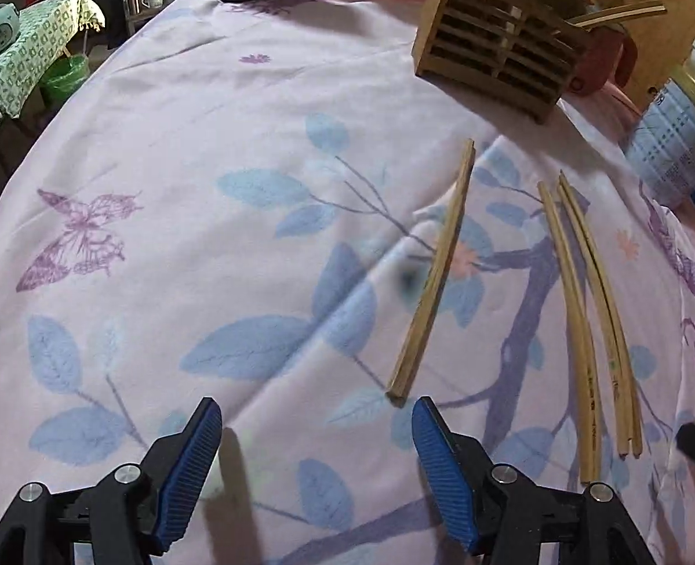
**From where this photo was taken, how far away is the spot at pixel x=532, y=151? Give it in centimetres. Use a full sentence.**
From where the picture was taken, the spot at pixel x=532, y=151 is about 26.4 centimetres away.

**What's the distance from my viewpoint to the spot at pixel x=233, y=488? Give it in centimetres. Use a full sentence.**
The spot at pixel x=233, y=488 sits 10.8 centimetres from the camera.

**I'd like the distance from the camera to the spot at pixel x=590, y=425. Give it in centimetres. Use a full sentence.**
The spot at pixel x=590, y=425 lies at roughly 15.0 centimetres from the camera.

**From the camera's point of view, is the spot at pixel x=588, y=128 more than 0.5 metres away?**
Nope.

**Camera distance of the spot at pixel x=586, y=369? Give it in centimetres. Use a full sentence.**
The depth of the spot at pixel x=586, y=369 is 16.6 centimetres.

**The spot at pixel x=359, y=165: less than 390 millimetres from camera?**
Yep.

